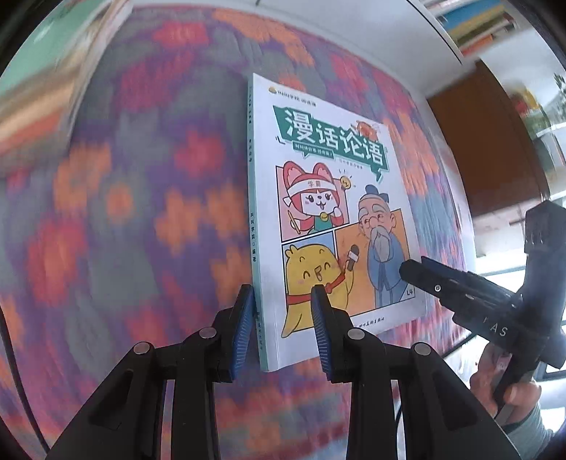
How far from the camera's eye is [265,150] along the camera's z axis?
0.474ft

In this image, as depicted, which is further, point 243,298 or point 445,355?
point 445,355

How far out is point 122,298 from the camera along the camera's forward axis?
0.09 metres

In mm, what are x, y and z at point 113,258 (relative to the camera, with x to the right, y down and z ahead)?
(-89, 15, 92)

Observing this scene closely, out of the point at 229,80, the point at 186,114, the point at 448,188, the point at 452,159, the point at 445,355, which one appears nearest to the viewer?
the point at 186,114

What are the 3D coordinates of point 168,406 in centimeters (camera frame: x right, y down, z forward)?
(-6.4, 9.9, 8.4)

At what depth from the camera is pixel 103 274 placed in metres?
0.09

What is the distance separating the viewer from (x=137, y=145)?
10.9 cm

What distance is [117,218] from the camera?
0.318ft

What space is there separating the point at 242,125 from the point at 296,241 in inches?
3.56

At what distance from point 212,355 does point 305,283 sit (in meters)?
0.08

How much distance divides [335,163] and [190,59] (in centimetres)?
15.4

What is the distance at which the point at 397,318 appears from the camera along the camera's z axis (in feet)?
0.55

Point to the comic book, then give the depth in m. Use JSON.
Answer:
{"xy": [332, 217], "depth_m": 0.157}

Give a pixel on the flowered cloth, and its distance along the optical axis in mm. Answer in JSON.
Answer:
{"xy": [146, 209], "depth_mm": 107}

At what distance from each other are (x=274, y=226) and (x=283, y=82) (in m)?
0.14

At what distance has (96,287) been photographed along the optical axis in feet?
0.28

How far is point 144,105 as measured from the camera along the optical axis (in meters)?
0.11

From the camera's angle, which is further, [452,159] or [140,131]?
[452,159]
